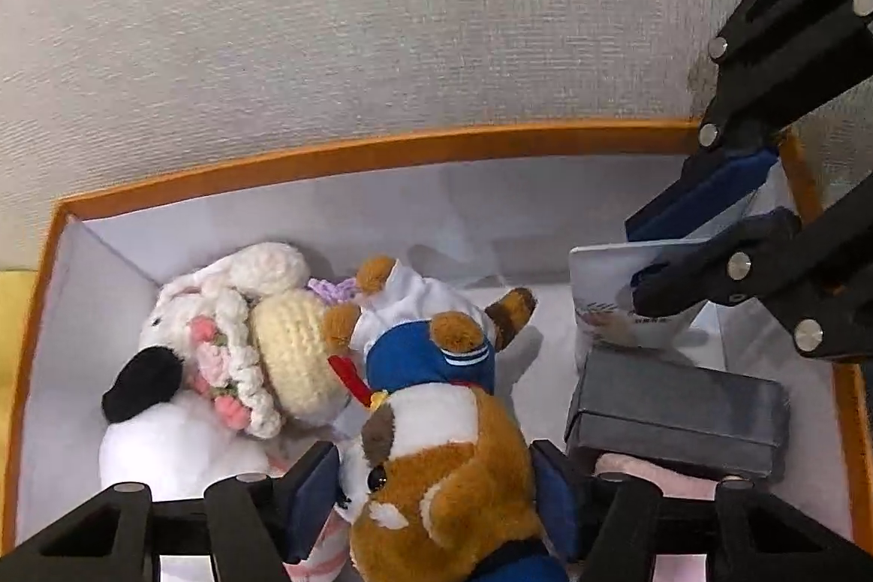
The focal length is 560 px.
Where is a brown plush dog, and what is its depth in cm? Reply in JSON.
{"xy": [435, 474], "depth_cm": 12.5}
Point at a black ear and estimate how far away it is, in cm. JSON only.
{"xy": [152, 376], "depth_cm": 17.7}
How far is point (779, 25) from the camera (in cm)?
10.8
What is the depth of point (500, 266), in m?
0.240
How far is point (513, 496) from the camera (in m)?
0.128
